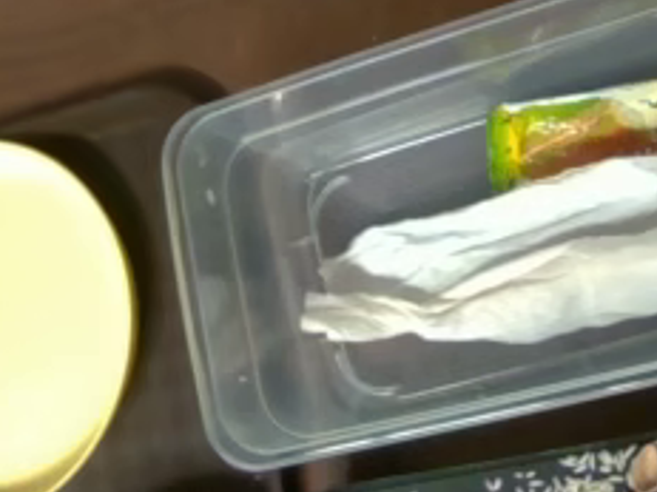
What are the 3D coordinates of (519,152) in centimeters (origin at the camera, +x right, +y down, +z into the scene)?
(7.8, -3.9, 37.1)

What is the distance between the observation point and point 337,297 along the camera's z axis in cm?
39.8

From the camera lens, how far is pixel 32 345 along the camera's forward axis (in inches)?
18.92

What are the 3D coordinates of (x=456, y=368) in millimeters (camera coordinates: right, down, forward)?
(55, 51, 398)

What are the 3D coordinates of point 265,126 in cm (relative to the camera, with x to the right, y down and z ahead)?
(-2.4, -4.8, 37.2)

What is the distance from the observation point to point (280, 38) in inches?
17.62

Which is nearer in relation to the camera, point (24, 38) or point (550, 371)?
point (550, 371)

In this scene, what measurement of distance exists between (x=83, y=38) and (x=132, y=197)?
3.62 inches

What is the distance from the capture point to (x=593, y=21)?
1.140ft

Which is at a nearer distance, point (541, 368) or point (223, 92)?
point (541, 368)

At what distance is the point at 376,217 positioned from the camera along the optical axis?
0.41 metres

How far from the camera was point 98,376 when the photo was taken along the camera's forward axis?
1.525ft

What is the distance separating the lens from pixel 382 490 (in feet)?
1.35

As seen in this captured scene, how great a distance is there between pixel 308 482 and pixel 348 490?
0.068ft

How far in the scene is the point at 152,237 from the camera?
46.3 centimetres

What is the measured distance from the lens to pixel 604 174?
1.157ft

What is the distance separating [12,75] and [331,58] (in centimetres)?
18.0

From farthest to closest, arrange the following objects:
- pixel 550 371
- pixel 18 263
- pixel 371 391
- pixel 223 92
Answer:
pixel 18 263, pixel 223 92, pixel 371 391, pixel 550 371

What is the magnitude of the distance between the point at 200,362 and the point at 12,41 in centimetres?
24.9

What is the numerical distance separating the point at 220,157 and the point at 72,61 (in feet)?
0.54

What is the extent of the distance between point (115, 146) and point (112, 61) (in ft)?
0.15

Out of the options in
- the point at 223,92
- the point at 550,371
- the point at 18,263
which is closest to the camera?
the point at 550,371
